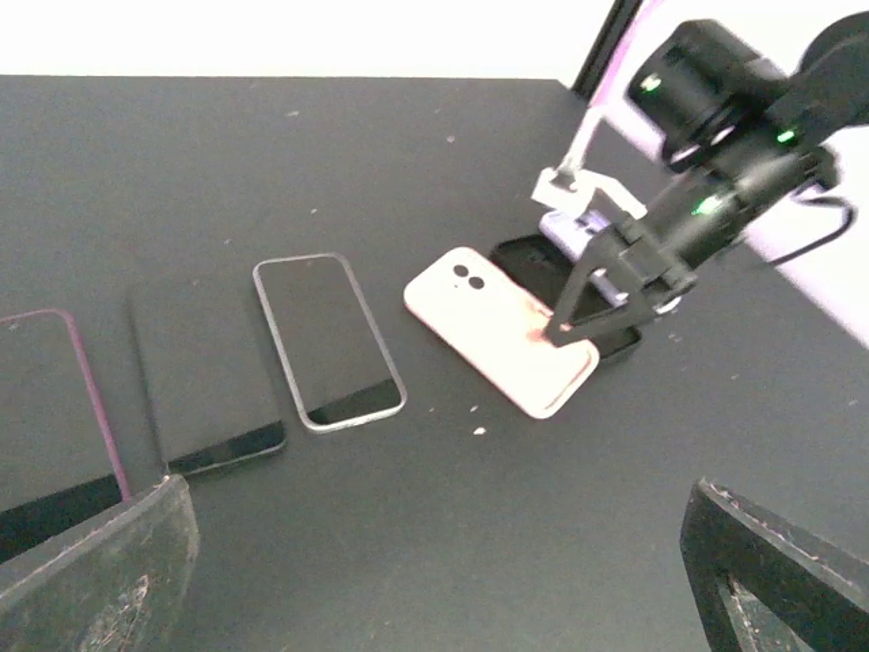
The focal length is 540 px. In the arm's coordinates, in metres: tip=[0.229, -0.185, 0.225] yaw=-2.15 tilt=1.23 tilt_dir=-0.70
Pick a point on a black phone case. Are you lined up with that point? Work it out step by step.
Black phone case: at (215, 413)
Spot straight below the gripper: below the picture
Gap right in the picture ≈ -0.075 m
Gap up in the picture ≈ 0.140 m
Picture right, in the arm's axes = (cos(yaw), sin(yaw)) = (cos(-2.15), sin(-2.15)) = (-0.547, -0.837)
Picture up, in the arm's axes = (-sin(yaw), cos(yaw)) = (0.837, -0.547)
Move = gap right · picture right + gap up · picture up = -0.075 · (-0.547, -0.837) + 0.140 · (0.837, -0.547) = (0.158, -0.014) m
Goal = tip + move = (0.229, -0.185) + (0.158, -0.014) = (0.387, -0.199) m
Length of the move = √(0.158² + (-0.014)²) = 0.159 m
Lined up (within 0.02 m)? 0.159 ≥ 0.02, so no
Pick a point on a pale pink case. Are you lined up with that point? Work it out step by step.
Pale pink case: at (493, 325)
Spot straight below the gripper: below the picture
Gap right in the picture ≈ 0.108 m
Gap up in the picture ≈ 0.261 m
Picture right, in the arm's axes = (cos(yaw), sin(yaw)) = (cos(-2.15), sin(-2.15)) = (-0.547, -0.837)
Picture up, in the arm's axes = (-sin(yaw), cos(yaw)) = (0.837, -0.547)
Move = gap right · picture right + gap up · picture up = 0.108 · (-0.547, -0.837) + 0.261 · (0.837, -0.547) = (0.159, -0.233) m
Goal = tip + move = (0.229, -0.185) + (0.159, -0.233) = (0.388, -0.418) m
Length of the move = √(0.159² + (-0.233)²) = 0.282 m
Lined up (within 0.02 m)? 0.282 ≥ 0.02, so no
